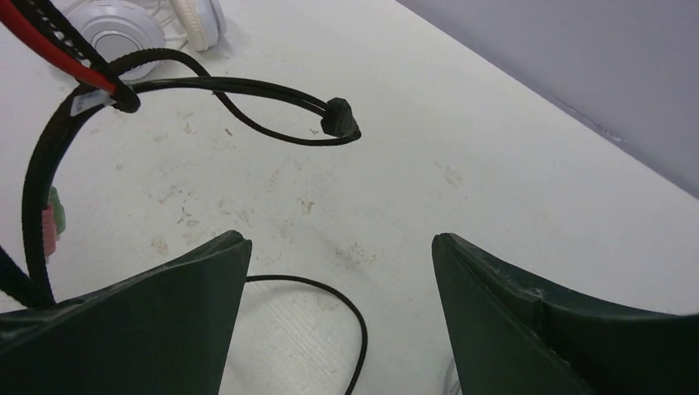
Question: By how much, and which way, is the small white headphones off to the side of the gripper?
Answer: left by 223 mm

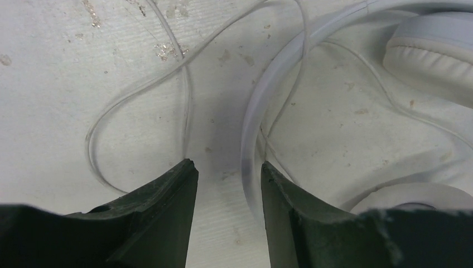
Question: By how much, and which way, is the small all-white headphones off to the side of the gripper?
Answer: right by 102 mm

